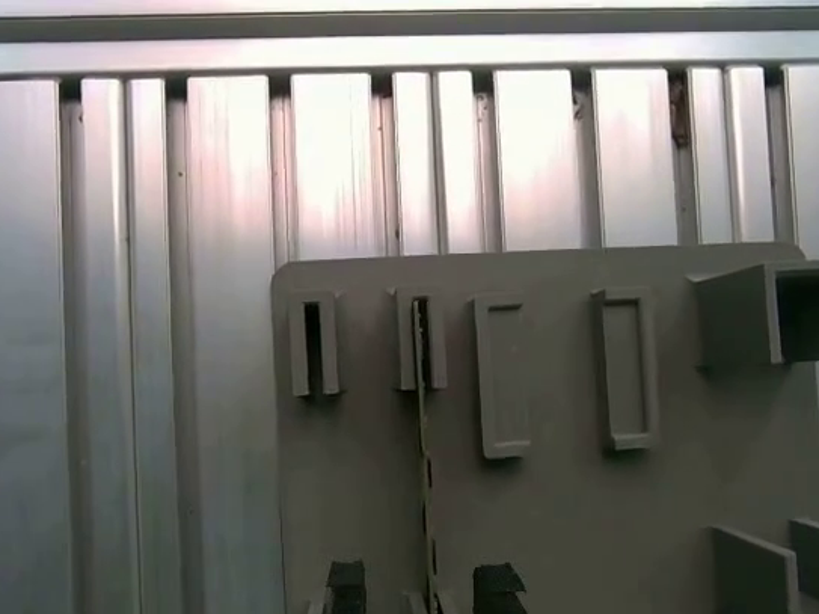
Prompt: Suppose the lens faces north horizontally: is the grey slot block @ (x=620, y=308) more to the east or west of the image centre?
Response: east

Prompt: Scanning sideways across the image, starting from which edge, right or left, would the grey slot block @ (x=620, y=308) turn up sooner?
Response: right

